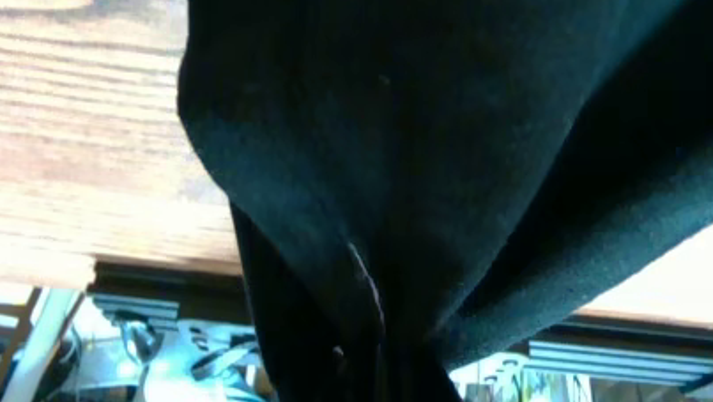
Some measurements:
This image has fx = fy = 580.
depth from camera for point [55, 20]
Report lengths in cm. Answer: 17.5
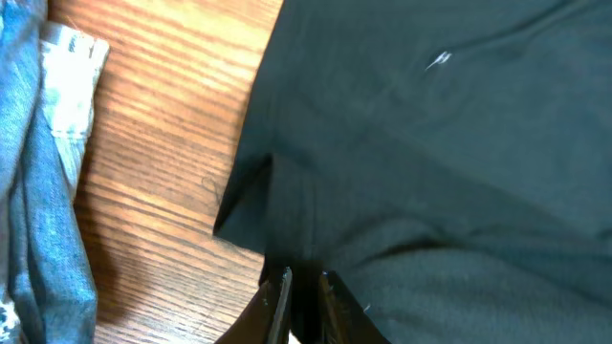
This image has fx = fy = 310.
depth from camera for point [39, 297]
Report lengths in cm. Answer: 15.3
